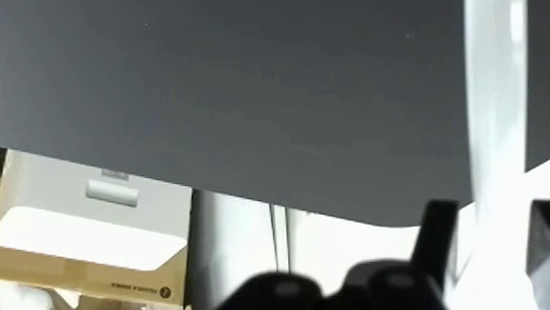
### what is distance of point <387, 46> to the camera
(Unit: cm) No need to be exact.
Estimated at 48 cm.

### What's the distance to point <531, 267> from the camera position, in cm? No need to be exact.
Somewhere near 15 cm.

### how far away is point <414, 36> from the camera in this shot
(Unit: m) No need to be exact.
Roughly 0.47 m.

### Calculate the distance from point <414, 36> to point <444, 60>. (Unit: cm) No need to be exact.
Just about 4 cm.

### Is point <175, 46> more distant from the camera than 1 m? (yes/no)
no

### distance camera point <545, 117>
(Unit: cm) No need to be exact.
Close to 55 cm.

